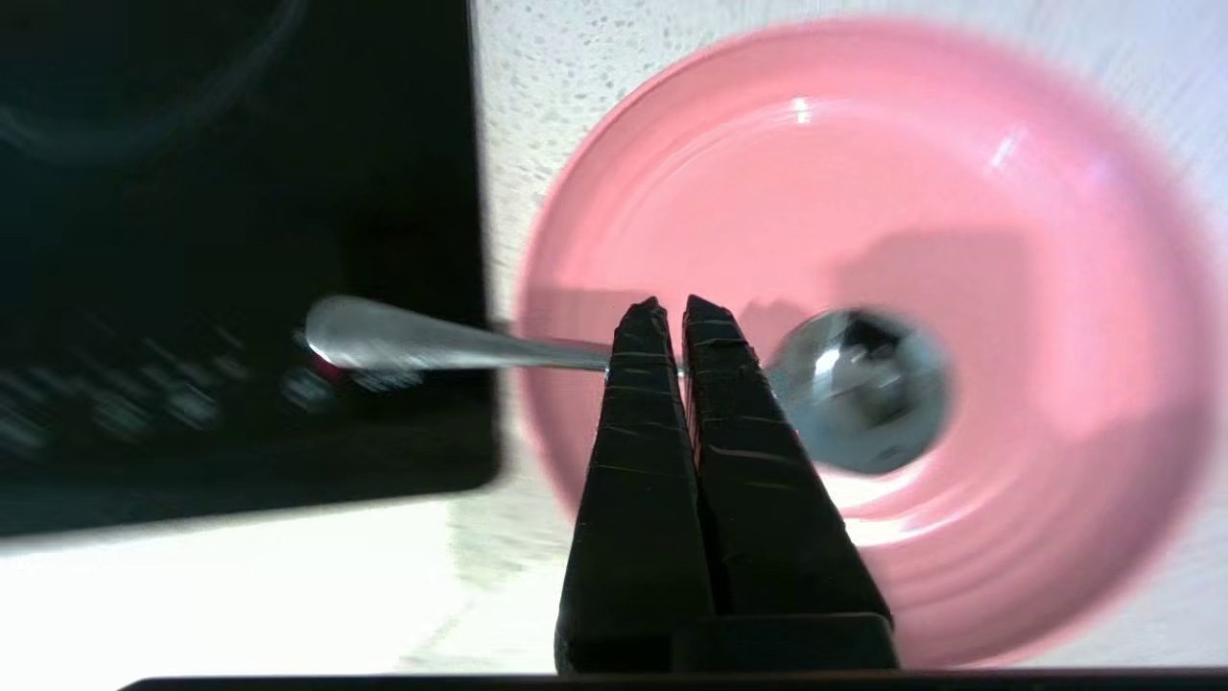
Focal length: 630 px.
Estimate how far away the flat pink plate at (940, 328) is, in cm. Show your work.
Actual span ≈ 21.0 cm
Endpoints: (648, 80), (1172, 525)
Apparent span = √((1172 − 648)² + (525 − 80)²) = 687 px
Distance from the camera = focal length × actual span ÷ apparent span = 630 × 21.0 ÷ 687 = 19.3 cm
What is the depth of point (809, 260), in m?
0.213
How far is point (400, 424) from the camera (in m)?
0.222
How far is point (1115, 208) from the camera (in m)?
0.199
